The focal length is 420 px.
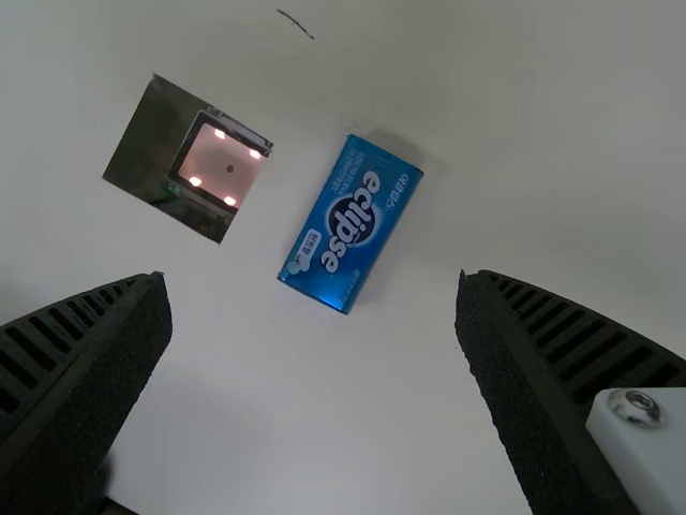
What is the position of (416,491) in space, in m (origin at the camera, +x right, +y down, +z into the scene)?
(0.041, 0.131, 0.234)

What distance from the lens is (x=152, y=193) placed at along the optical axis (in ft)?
0.718

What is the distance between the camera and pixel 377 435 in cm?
23.0

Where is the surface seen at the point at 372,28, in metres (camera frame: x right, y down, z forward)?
(0.014, -0.113, 0.206)

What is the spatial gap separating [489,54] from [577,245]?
0.348ft

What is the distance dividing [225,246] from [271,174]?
4.5 cm

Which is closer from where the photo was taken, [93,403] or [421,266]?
[93,403]

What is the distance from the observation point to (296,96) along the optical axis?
0.211 metres

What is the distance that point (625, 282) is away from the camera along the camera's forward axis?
0.712 ft

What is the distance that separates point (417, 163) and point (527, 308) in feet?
0.437

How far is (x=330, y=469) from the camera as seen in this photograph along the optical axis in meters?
0.233

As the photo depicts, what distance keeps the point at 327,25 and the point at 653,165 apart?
0.584 feet

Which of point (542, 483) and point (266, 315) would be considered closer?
point (542, 483)

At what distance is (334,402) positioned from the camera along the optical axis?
9.01 inches

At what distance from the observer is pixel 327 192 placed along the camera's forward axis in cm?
19.5

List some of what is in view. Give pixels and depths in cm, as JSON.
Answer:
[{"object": "blue box", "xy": [351, 224], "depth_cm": 19.6}]

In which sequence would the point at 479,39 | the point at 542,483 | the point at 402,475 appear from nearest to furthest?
the point at 542,483 → the point at 479,39 → the point at 402,475

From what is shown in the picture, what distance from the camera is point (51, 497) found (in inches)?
2.55
